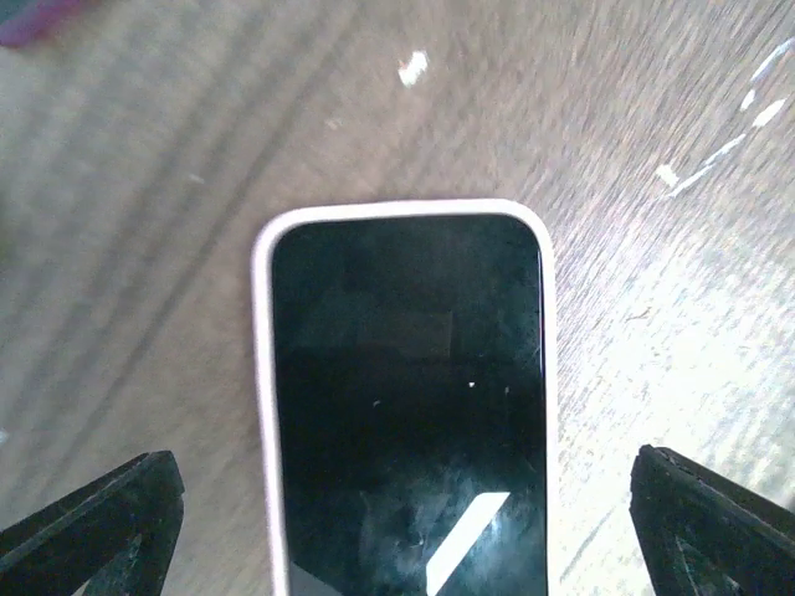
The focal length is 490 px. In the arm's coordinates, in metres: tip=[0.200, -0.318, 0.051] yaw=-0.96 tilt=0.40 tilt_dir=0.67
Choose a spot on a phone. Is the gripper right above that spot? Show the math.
Phone: at (404, 316)
Going straight down, the gripper lands at: (409, 423)
Error right in the picture ~ -0.001 m
Error up in the picture ~ 0.030 m
Picture right, in the arm's axes = (cos(yaw), sin(yaw)) = (cos(-0.96), sin(-0.96)) = (0.574, -0.819)
Picture up, in the arm's axes = (-sin(yaw), cos(yaw)) = (0.819, 0.574)
Move = error right * picture right + error up * picture up = -0.001 * (0.574, -0.819) + 0.030 * (0.819, 0.574) = (0.024, 0.018) m
New position = tip + move = (0.200, -0.318) + (0.024, 0.018) = (0.224, -0.300) m
Distance to move = sqrt(0.024**2 + 0.018**2) = 0.030 m
Lined up (within 0.02 m)? 0.030 >= 0.02, so no
